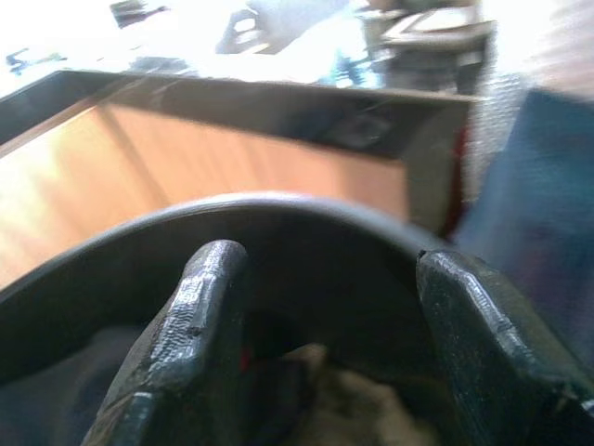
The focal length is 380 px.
Q1. Who is nearer to the camera, point (39, 122) or point (408, 153)?
A1. Point (408, 153).

Q2. Compute the depth of point (204, 371) in camera coordinates. (in centimetres)
A2. Approx. 5.8 cm.

Q3. Estimate the distance between the camera and point (30, 99). (in centimetres)
A3. Approx. 94.7 cm.

Q4. What's the z-distance of point (31, 377) from the camera, in centimetres?
A4. Approx. 20.6 cm.

